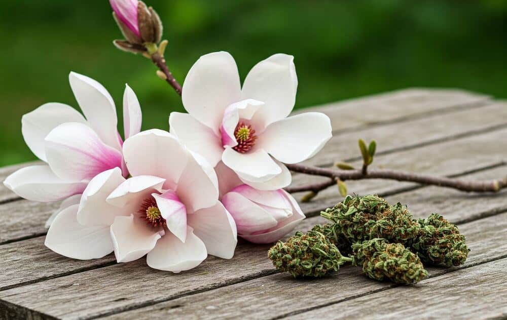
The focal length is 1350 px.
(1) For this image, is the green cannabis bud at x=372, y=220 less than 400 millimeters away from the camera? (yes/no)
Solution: No
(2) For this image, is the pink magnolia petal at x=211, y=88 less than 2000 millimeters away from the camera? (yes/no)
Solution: Yes
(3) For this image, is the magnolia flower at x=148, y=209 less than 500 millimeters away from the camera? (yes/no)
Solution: No
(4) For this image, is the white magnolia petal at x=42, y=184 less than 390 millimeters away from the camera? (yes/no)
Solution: No
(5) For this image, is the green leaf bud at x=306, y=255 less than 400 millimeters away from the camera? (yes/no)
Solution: No
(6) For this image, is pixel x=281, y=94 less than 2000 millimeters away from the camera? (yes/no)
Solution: Yes
